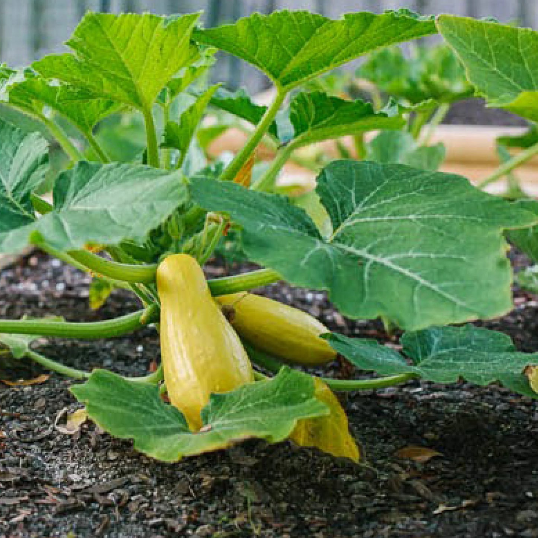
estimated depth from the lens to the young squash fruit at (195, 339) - 144cm.
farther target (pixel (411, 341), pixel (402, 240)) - Pixel (411, 341).
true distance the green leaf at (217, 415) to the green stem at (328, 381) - 22cm.
